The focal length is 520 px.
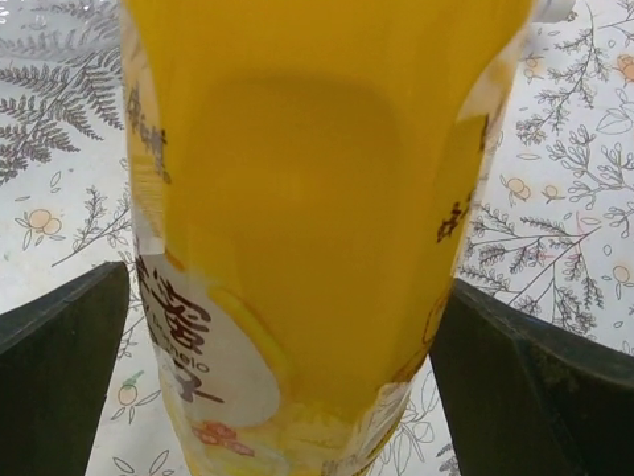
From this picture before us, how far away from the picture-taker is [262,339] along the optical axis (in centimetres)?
7.5

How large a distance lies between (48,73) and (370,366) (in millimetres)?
261

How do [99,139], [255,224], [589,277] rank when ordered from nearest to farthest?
[255,224] < [99,139] < [589,277]

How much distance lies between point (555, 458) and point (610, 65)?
32.9 centimetres

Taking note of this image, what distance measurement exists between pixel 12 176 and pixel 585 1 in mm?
373

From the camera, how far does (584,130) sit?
313 mm

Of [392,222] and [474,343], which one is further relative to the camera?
[474,343]

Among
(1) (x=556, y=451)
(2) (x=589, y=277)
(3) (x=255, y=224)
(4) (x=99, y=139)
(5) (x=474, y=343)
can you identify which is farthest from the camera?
(2) (x=589, y=277)

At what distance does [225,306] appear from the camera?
0.235 feet

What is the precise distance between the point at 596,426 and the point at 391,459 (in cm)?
17.4

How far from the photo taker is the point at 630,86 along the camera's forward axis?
1.089ft

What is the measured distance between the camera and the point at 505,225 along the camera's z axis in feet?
0.922

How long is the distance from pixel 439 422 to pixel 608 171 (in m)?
0.178

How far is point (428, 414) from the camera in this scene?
0.239m

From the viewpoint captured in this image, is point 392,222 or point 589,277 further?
point 589,277

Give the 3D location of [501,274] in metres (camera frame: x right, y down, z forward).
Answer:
(0.093, 0.018, 0.270)

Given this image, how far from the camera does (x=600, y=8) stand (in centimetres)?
35.4

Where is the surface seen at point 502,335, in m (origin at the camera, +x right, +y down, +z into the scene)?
(0.034, 0.018, 0.097)

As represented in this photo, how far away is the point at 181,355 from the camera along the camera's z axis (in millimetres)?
88

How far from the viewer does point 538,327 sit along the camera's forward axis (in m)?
0.102

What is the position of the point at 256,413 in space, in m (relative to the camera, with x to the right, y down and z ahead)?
(-0.011, 0.031, 0.093)

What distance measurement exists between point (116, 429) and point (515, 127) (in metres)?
0.262

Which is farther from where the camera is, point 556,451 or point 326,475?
point 326,475
